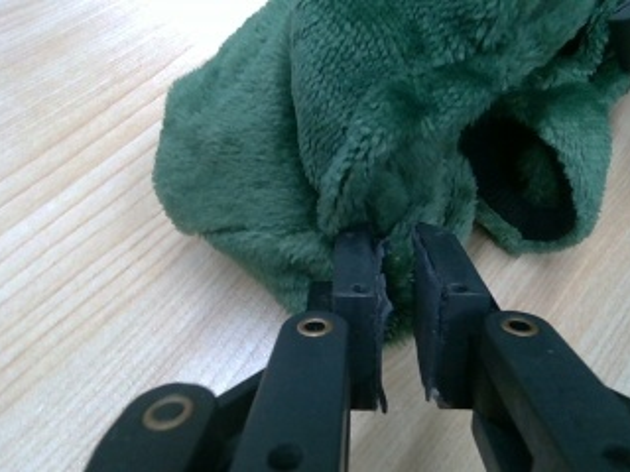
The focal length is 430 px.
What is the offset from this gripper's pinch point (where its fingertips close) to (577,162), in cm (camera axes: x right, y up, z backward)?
(5.5, 2.8, -0.2)

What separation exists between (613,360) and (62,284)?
0.181m

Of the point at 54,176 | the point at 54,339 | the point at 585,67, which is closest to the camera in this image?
the point at 585,67

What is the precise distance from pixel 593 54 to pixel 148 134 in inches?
6.26

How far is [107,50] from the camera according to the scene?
0.654 ft

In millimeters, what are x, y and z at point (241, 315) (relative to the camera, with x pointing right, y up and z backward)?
(-23, -26, -141)

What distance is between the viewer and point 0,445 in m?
0.129

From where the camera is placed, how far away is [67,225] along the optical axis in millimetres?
160

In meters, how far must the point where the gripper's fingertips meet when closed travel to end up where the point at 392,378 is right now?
0.038

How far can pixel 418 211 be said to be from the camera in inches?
3.87

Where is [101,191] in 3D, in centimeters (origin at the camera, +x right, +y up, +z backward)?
(-7.9, 1.7, -16.6)

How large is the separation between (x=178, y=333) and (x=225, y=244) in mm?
49

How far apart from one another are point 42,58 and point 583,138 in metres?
0.221

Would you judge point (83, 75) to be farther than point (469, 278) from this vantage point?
Yes

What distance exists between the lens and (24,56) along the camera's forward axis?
20.1 cm

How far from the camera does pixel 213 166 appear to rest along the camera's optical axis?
0.336ft

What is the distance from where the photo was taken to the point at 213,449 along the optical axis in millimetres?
55

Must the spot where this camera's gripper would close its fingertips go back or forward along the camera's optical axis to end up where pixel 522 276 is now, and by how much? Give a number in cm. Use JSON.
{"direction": "forward", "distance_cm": 2.8}

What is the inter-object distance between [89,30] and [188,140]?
0.145 meters

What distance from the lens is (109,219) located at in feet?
0.525

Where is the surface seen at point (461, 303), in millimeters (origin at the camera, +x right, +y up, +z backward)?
(24, -11, -69)

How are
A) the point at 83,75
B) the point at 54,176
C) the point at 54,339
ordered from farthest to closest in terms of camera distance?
the point at 83,75 > the point at 54,176 > the point at 54,339

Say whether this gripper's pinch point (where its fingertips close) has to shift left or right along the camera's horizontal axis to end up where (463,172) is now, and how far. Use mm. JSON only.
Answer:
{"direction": "right", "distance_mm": 23}

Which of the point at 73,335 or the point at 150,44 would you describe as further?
the point at 150,44

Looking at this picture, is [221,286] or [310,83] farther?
[221,286]

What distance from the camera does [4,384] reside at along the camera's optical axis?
5.39 inches
